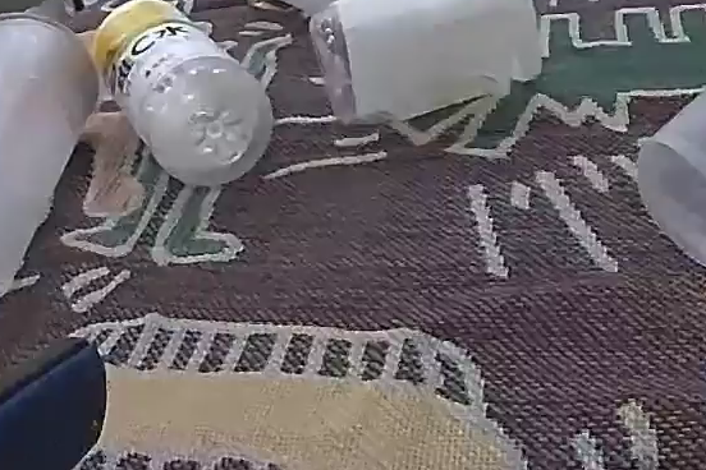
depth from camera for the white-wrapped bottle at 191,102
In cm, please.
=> 44.5 centimeters.
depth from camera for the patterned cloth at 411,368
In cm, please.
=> 32.5 centimeters.
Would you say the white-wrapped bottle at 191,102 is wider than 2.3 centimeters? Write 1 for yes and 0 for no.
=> 1
